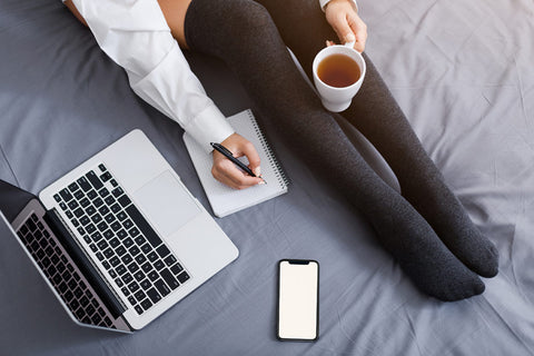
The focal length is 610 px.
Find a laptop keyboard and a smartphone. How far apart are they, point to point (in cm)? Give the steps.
Laptop keyboard: at (121, 239), depth ≈ 106.3 cm
Smartphone: at (298, 299), depth ≈ 105.6 cm
Offset across the image ≈ 32.6 cm
Depth offset = 106.3 − 105.6 = 0.7 cm
Distance = √(offset across the image² + depth offset²) = √(32.6² + 0.7²) = 32.6 cm
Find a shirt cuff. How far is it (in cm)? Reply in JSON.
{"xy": [209, 128], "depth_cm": 108.9}
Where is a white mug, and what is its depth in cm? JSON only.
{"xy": [334, 92], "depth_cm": 98.3}
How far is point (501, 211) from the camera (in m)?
1.09
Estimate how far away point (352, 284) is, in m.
1.07
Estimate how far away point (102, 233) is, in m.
1.06
